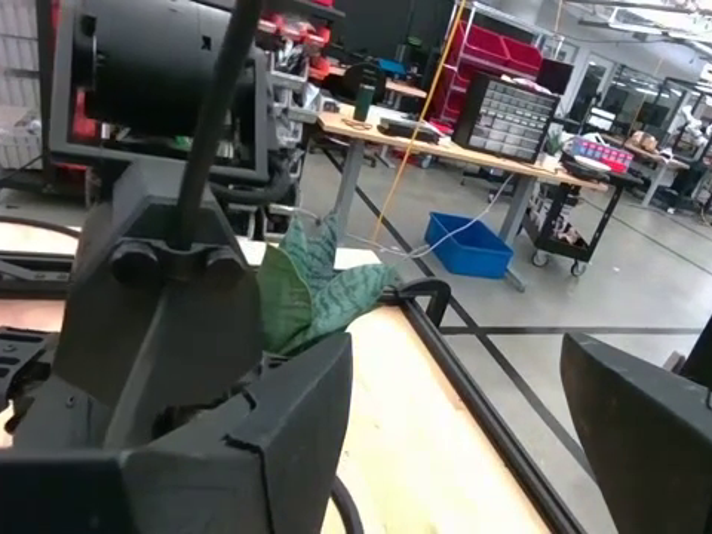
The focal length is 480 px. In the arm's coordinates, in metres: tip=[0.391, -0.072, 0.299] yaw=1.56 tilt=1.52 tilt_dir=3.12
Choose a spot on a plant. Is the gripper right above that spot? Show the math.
Plant: at (312, 316)
Going straight down, the gripper lands: below the picture
Gap right in the picture ≈ -0.050 m
Gap up in the picture ≈ 0.212 m
Picture right, in the arm's axes = (cos(yaw), sin(yaw)) = (cos(1.56), sin(1.56)) = (0.011, 1.000)
Picture up, in the arm's axes = (-sin(yaw), cos(yaw)) = (-1.000, 0.011)
Move = gap right × picture right + gap up × picture up = -0.050 × (0.011, 1.000) + 0.212 × (-1.000, 0.011) = (-0.213, -0.048) m
Target = tip + move = (0.391, -0.072) + (-0.213, -0.048) = (0.178, -0.120) m
Distance to move = √((-0.213)² + (-0.048)²) = 0.218 m
Lined up (within 0.02 m)? 0.218 ≥ 0.02, so no
